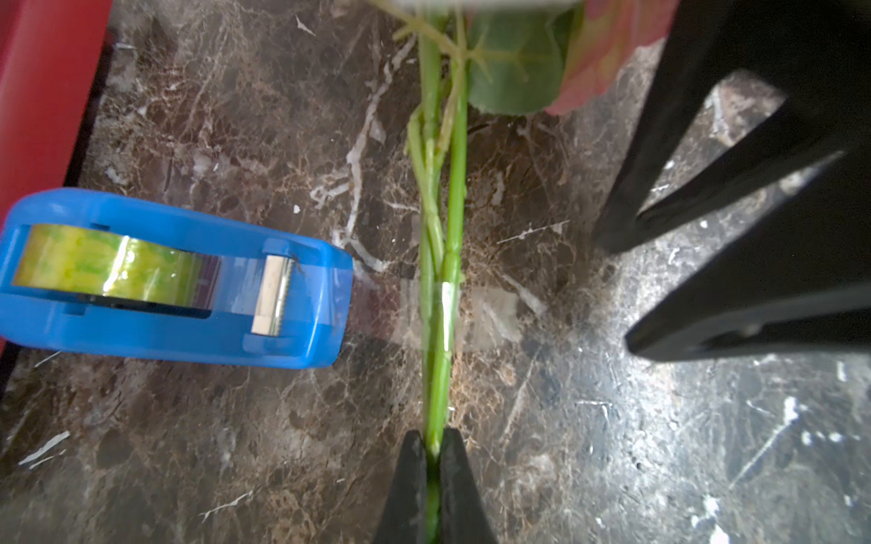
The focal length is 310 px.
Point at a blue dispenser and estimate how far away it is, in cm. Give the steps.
Pixel: (140, 338)
Edges: (164, 359), (182, 209)
Apparent size = √((182 − 164)² + (359 − 209)²) = 151 px
Physical size ≈ 5.2 cm
Depth = focal length × physical size / apparent size = 310 × 5.2 / 151 = 10.7 cm
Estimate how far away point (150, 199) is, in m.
0.16
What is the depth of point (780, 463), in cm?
11.9
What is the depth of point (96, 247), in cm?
9.4
